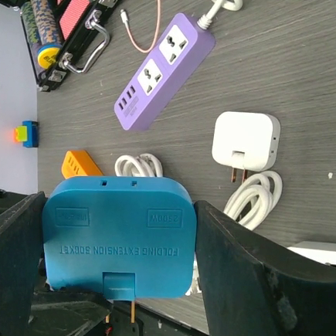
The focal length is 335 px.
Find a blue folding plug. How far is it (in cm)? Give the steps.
Location: (119, 238)
Edge pixels: (116, 176), (124, 300)
Size in pixels = sqrt((124 - 116)^2 + (300 - 176)^2) = 124 px
Actual size: about 5.4 cm
Depth = focal length * actual size / size in pixels = 335 * 5.4 / 124 = 14.6 cm
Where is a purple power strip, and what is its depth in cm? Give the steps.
Location: (166, 68)
Edge pixels: (123, 128), (198, 25)
Size in pixels = sqrt((198 - 123)^2 + (128 - 25)^2) = 127 px
Actual size: about 16.0 cm
Depth = focal length * actual size / size in pixels = 335 * 16.0 / 127 = 42.2 cm
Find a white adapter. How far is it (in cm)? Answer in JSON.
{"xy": [246, 141], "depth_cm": 33.0}
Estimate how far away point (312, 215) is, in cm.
30.0
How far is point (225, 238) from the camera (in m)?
0.100
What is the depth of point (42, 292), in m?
0.148
